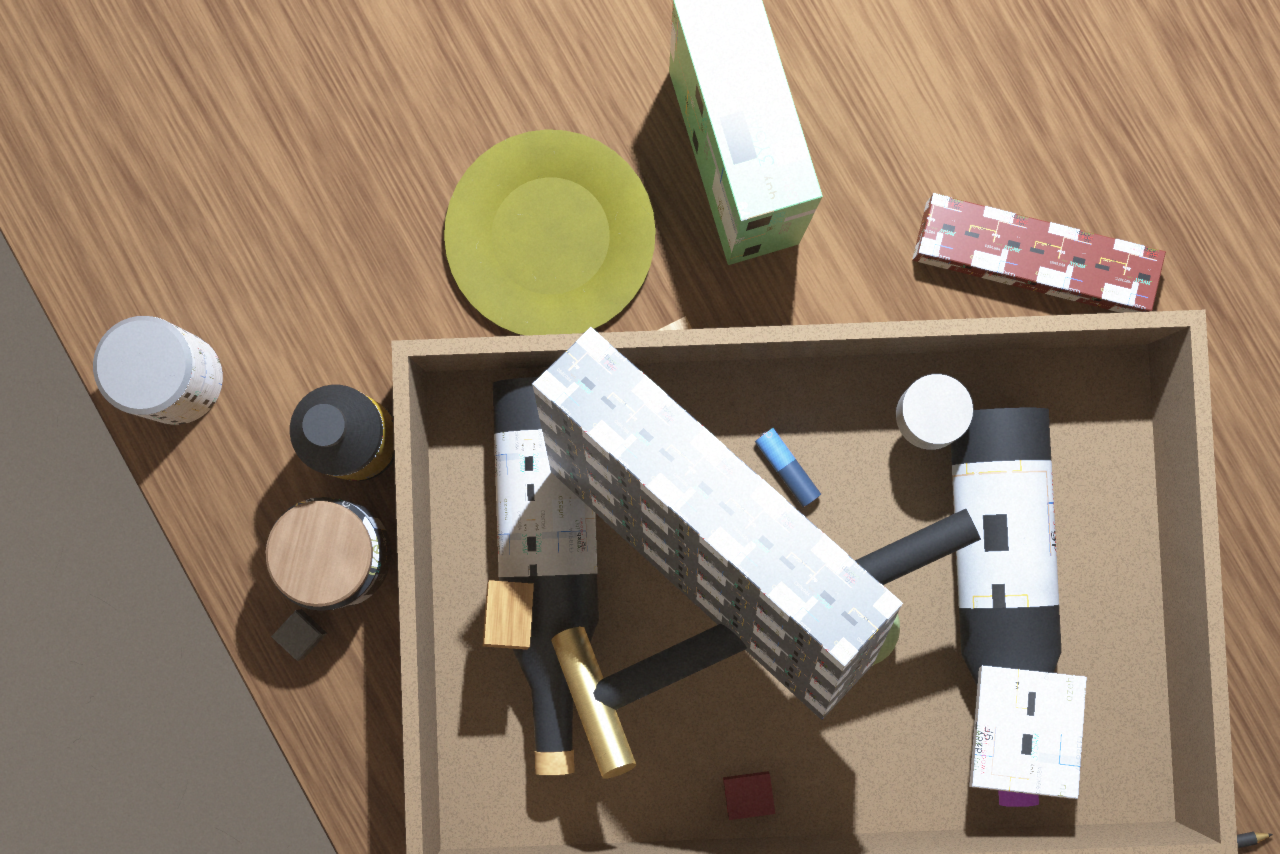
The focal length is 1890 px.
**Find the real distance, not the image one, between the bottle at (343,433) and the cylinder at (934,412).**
0.44 meters

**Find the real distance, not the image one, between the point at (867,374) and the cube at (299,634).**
0.49 meters

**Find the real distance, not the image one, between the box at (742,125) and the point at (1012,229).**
0.28 meters

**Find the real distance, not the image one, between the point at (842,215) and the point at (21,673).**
1.25 meters

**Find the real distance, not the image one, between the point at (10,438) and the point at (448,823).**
1.04 meters

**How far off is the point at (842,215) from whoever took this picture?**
1.52 meters

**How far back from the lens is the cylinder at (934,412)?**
1.41 meters

